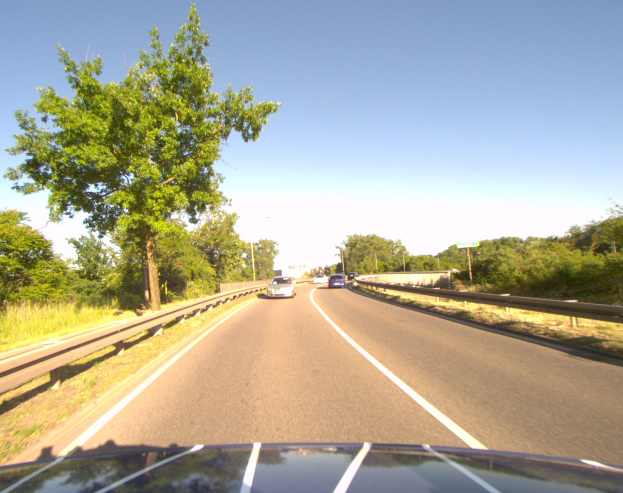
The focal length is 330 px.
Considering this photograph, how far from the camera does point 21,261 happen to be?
533 inches

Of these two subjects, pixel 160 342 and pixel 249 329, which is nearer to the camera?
pixel 160 342

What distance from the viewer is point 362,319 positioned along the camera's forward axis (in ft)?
37.7

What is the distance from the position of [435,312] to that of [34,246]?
56.9 feet

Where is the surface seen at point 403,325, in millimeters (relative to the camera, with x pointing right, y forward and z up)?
(2650, 10369, -2420)

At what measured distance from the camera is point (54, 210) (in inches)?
298

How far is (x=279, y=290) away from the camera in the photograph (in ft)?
70.7

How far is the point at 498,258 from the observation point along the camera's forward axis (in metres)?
17.1

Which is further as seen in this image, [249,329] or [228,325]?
[228,325]

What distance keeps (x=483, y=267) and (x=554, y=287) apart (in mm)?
4759

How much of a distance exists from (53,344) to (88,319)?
13.8 feet

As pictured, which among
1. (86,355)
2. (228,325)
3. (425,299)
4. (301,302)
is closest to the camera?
(86,355)

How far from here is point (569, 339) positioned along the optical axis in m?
7.37

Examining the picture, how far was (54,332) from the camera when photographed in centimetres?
1011

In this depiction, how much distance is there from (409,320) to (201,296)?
54.6 ft

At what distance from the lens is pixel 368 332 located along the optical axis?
361 inches

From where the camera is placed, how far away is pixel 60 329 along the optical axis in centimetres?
1045

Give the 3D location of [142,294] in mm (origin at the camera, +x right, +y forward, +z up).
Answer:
(-9625, 16991, -2674)

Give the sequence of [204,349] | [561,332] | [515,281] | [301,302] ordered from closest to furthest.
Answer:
[204,349], [561,332], [515,281], [301,302]

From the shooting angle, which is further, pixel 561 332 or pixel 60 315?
pixel 60 315

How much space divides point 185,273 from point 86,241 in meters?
12.2

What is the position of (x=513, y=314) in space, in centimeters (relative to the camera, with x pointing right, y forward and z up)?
(568, 1047, -203)

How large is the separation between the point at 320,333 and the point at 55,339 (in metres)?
7.98
